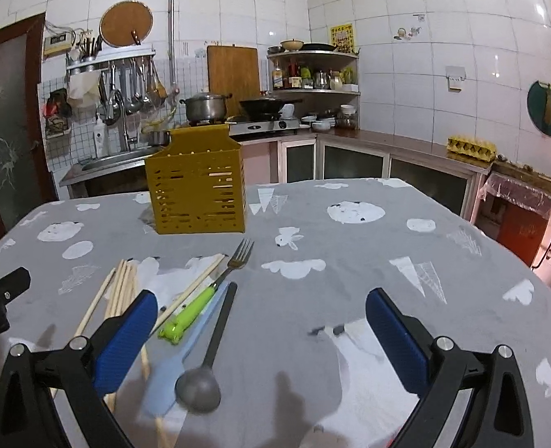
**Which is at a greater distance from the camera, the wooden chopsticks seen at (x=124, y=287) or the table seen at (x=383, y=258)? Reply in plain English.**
Of the wooden chopsticks seen at (x=124, y=287) and the table seen at (x=383, y=258), the camera is farther from the table.

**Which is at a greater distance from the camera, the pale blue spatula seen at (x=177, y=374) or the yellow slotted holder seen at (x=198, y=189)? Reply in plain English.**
Of the pale blue spatula seen at (x=177, y=374) and the yellow slotted holder seen at (x=198, y=189), the camera is farther from the yellow slotted holder.

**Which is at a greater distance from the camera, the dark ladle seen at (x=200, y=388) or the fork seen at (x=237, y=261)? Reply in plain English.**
Of the dark ladle seen at (x=200, y=388) and the fork seen at (x=237, y=261), the camera is farther from the fork.

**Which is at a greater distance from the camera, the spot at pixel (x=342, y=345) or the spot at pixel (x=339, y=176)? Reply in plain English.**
Of the spot at pixel (x=342, y=345) and the spot at pixel (x=339, y=176), the camera is farther from the spot at pixel (x=339, y=176).

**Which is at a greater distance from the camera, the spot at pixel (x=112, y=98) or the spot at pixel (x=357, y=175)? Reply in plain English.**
Of the spot at pixel (x=112, y=98) and the spot at pixel (x=357, y=175), the camera is farther from the spot at pixel (x=357, y=175).

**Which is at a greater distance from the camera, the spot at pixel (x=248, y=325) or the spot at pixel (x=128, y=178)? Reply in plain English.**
Of the spot at pixel (x=248, y=325) and the spot at pixel (x=128, y=178), the camera is farther from the spot at pixel (x=128, y=178).

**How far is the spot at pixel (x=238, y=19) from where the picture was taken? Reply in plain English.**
Relative to the camera, the spot at pixel (x=238, y=19) sits at a depth of 150.4 cm.

